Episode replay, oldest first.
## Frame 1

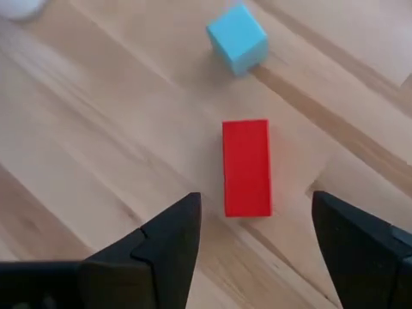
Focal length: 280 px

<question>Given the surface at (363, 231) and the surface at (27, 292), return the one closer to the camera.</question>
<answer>the surface at (27, 292)</answer>
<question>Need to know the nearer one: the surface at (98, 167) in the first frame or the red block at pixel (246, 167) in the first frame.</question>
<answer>the red block at pixel (246, 167) in the first frame</answer>
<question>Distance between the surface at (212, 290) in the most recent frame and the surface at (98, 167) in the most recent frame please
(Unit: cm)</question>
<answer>~12.7cm</answer>
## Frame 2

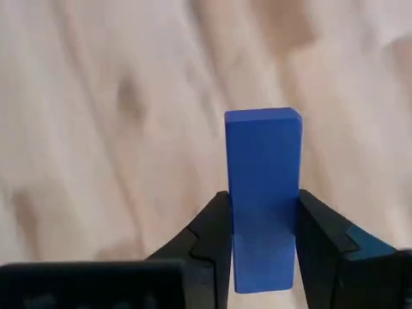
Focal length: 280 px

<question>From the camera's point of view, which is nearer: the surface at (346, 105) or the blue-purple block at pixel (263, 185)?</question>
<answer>the blue-purple block at pixel (263, 185)</answer>
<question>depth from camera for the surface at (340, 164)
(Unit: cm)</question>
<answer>~20.0cm</answer>
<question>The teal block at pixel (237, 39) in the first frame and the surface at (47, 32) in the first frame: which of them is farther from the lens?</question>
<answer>the surface at (47, 32) in the first frame</answer>
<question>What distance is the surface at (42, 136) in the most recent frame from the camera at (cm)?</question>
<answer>~22.5cm</answer>
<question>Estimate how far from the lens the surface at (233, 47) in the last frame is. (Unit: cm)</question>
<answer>~21.0cm</answer>
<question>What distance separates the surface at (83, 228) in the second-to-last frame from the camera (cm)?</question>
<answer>~22.3cm</answer>
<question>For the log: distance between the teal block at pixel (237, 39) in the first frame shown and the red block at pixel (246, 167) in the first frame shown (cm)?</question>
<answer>~8.3cm</answer>
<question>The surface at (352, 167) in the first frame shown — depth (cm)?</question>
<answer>~18.8cm</answer>
